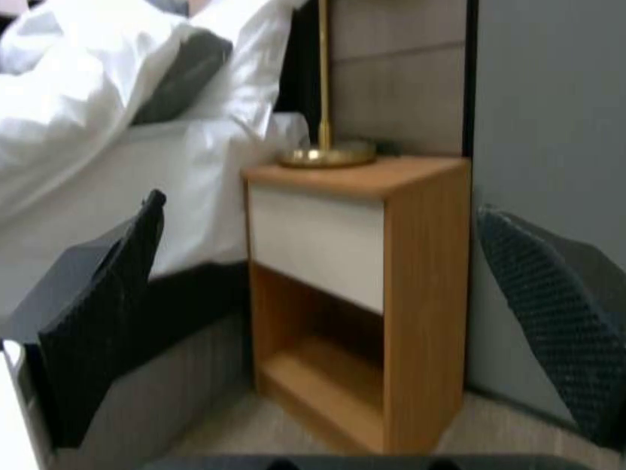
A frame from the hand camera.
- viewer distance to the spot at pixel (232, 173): 73.7 cm.
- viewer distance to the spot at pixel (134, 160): 59.6 cm.
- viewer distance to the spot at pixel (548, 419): 75.4 cm.
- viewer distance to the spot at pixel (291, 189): 67.7 cm.
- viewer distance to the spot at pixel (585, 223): 65.1 cm.
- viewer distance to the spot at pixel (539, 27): 65.0 cm.
